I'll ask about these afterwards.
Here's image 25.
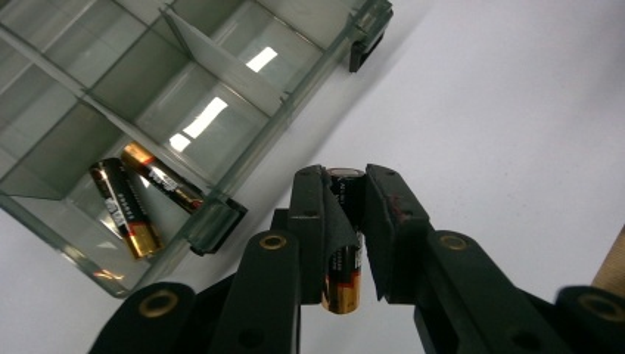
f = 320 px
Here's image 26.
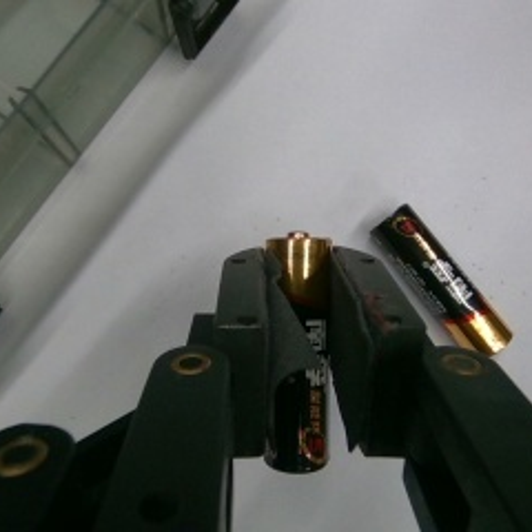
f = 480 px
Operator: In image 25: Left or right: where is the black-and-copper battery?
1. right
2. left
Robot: 2
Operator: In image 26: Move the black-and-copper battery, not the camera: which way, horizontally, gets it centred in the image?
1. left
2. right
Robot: 1
